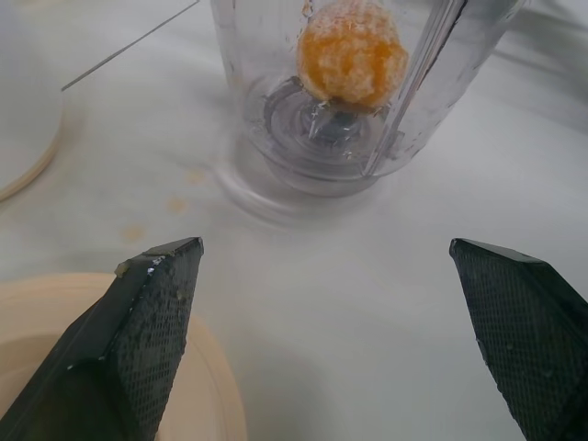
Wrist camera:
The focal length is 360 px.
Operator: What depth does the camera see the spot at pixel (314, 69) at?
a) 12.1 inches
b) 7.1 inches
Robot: b
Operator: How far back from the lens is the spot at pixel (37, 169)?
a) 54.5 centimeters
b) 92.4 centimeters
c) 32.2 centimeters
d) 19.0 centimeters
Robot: d
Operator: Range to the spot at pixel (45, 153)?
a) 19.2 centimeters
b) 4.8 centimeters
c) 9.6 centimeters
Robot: a
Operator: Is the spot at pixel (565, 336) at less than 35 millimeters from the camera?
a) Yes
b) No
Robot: b
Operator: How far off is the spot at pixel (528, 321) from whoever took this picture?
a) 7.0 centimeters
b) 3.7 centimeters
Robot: a
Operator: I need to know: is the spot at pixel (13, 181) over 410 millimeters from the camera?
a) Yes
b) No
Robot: b
